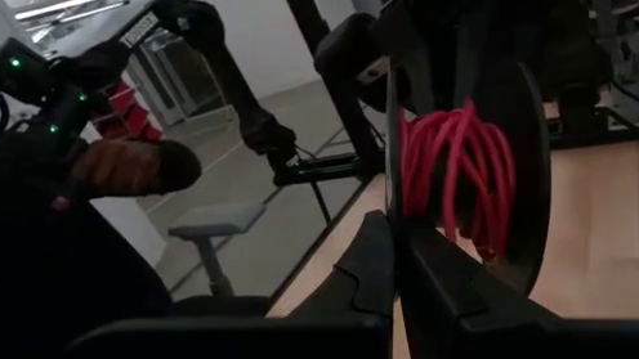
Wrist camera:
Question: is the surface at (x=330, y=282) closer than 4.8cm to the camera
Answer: No

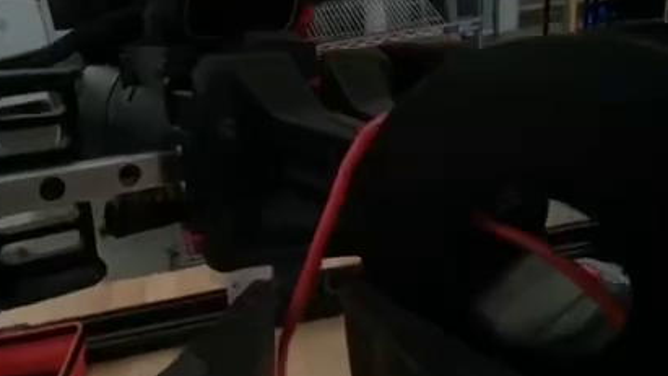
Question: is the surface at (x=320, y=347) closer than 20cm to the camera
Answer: No

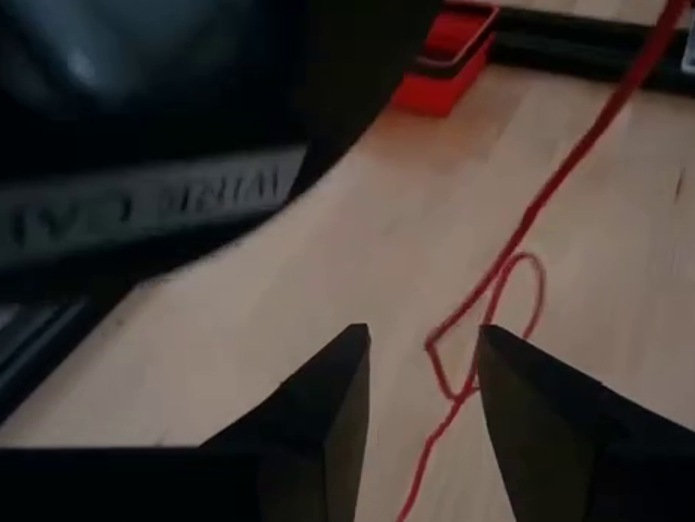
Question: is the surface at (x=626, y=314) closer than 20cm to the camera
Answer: No

